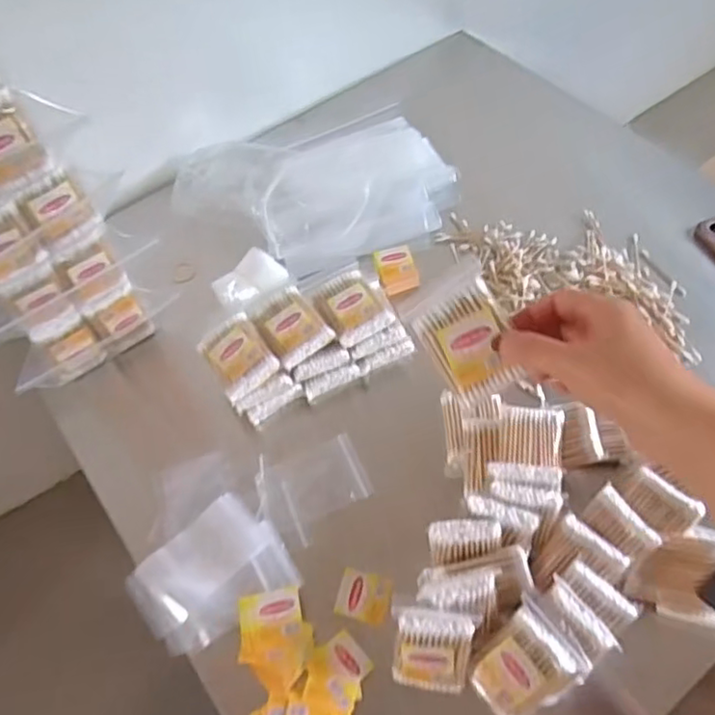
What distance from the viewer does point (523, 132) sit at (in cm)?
93.1

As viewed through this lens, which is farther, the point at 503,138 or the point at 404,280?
the point at 503,138

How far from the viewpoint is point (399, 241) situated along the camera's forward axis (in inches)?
29.05

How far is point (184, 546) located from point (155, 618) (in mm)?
62

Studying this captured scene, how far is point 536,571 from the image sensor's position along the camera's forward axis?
1.719ft

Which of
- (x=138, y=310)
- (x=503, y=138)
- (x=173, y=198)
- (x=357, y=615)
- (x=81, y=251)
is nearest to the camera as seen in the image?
(x=357, y=615)

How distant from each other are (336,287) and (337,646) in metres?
0.328

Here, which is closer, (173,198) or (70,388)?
(70,388)

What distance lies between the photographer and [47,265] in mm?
581

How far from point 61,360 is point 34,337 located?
41 mm

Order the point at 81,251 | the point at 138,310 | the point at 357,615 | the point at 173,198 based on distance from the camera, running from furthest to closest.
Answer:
the point at 173,198 > the point at 138,310 > the point at 81,251 > the point at 357,615

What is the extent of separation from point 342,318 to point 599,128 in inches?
20.72

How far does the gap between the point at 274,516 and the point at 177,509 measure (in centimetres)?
9.2

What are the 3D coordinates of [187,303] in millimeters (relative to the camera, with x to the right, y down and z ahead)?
(-208, -66, 783)

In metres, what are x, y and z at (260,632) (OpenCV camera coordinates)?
(-0.080, 0.226, 0.527)

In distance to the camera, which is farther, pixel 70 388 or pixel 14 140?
pixel 70 388

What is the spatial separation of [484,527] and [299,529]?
17.1cm

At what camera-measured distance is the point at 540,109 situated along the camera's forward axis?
0.916m

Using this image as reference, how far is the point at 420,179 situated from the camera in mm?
776

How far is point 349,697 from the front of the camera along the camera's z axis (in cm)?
51.0

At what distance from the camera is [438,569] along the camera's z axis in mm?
507

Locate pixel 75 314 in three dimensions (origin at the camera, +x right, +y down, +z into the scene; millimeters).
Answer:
(-278, -42, 633)

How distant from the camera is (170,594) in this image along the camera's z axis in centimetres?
55.2
